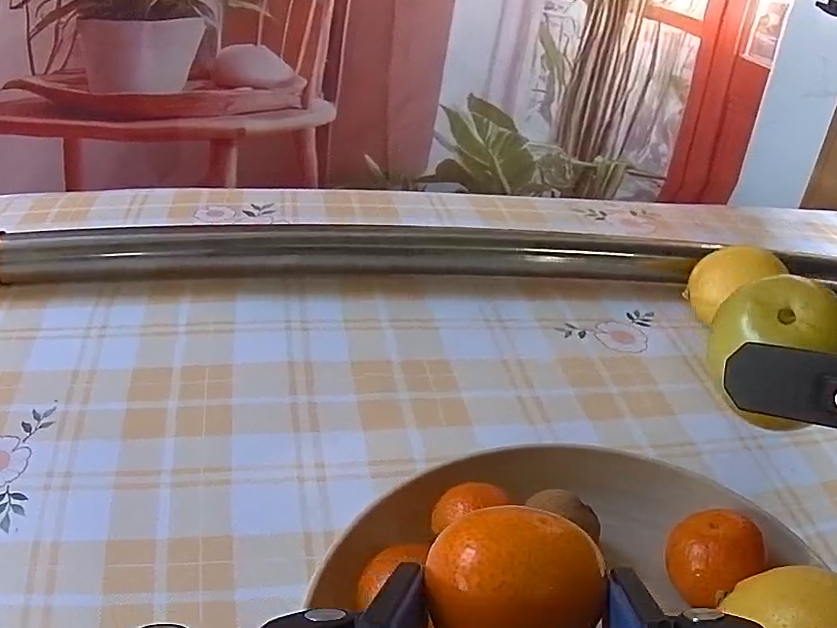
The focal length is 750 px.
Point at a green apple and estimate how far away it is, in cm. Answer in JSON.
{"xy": [782, 312], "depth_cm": 20.7}
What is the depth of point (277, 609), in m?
0.240
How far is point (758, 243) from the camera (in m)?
0.569
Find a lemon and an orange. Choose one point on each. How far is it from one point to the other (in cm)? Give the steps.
Lemon: pixel (799, 605), depth ≈ 21.3 cm
Orange: pixel (515, 583), depth ≈ 13.4 cm
Gap across the image ≈ 9.3 cm
Depth gap = 21.3 - 13.4 = 7.9 cm
Straight-line distance = √(gap across the image² + depth gap²) = √(9.3² + 7.9²) = 12.2 cm
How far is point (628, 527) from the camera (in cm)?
28.9
